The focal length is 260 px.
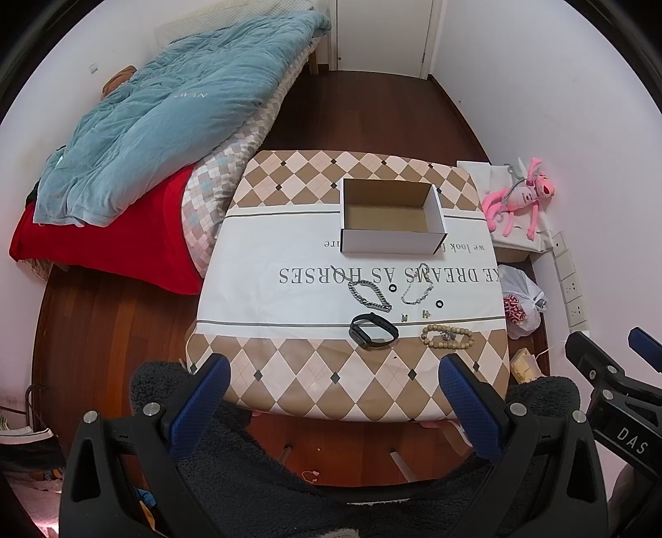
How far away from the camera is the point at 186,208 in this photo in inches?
18.72

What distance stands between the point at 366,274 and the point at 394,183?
181 millimetres

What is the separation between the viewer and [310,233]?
0.472m

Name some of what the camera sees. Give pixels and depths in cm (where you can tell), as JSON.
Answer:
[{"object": "thin silver chain", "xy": [419, 287]}, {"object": "black wristband", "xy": [373, 330], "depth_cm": 39.7}, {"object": "open empty cardboard box", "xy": [392, 217], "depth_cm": 48.3}, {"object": "cloth-covered table", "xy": [290, 298], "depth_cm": 42.0}, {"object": "wooden bead bracelet", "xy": [448, 335]}, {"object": "thick silver chain", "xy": [369, 295]}]

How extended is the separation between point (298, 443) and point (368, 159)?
32.92 inches

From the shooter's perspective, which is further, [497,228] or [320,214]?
[497,228]

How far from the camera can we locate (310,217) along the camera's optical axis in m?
0.488

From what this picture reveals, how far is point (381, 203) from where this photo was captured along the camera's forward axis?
1.625 feet

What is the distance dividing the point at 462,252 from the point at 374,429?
59.4 cm

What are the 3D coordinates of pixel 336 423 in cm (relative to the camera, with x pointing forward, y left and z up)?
(70.9, -1.4, -44.9)

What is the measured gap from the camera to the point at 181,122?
1.410 ft

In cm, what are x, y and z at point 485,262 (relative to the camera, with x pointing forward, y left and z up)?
(44.7, -30.9, 3.8)

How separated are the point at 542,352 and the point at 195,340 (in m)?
1.126

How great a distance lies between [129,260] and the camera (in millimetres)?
594

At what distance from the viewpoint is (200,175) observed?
0.500 m

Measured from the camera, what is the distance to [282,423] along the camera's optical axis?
708 mm

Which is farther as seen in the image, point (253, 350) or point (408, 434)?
point (408, 434)

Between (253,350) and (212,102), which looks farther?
(212,102)
